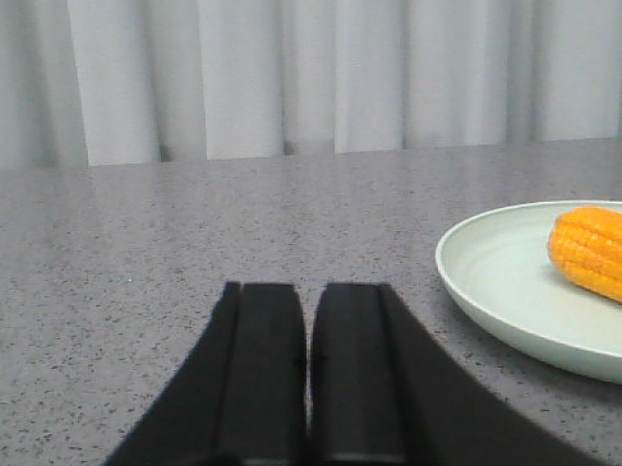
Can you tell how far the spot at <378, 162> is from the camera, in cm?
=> Roughly 66.6cm from the viewpoint.
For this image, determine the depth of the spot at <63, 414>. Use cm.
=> I'd say 28.7cm.
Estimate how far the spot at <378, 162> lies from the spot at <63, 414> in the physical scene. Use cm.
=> That's roughly 44.8cm.
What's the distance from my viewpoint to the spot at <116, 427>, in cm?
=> I'd estimate 27.6cm.
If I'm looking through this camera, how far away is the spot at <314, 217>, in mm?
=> Somewhere near 511mm.
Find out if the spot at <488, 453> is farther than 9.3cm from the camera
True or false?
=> false
